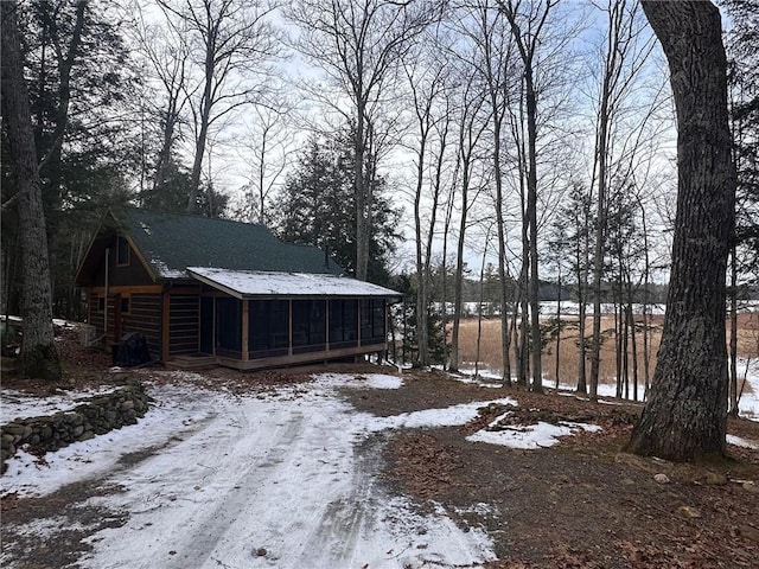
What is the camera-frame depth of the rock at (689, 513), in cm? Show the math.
Opposite edges: (679, 508), (700, 516)
True size parallel to the image plane ≈ 19.8 cm
Size in pixels = √((700 − 679)² + (516 − 508)²) = 22 px
Focal length ≈ 450 px
Depth = focal length × true size ÷ size in pixels = 450 × 19.8 ÷ 22 = 405.0 cm
